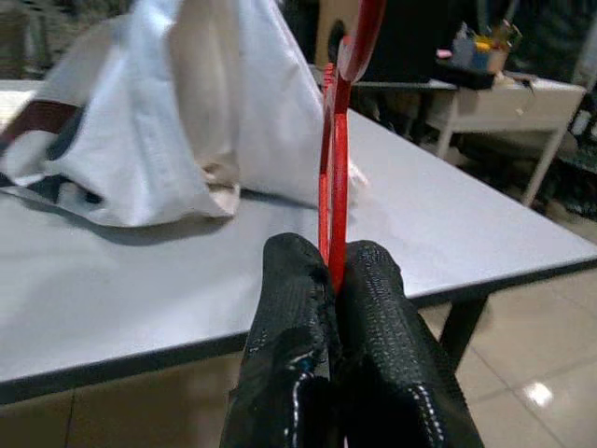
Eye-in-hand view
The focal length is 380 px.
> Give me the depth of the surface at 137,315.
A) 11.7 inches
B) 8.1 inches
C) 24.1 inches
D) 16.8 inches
B) 8.1 inches
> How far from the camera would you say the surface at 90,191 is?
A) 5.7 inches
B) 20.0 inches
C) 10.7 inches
C) 10.7 inches
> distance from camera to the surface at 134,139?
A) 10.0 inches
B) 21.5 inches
A) 10.0 inches
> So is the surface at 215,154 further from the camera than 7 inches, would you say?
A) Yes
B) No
A) Yes
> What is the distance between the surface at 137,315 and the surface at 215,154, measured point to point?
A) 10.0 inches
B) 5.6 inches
B) 5.6 inches
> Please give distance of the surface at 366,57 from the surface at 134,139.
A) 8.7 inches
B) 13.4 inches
A) 8.7 inches
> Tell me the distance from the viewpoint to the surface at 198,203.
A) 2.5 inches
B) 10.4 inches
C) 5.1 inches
B) 10.4 inches
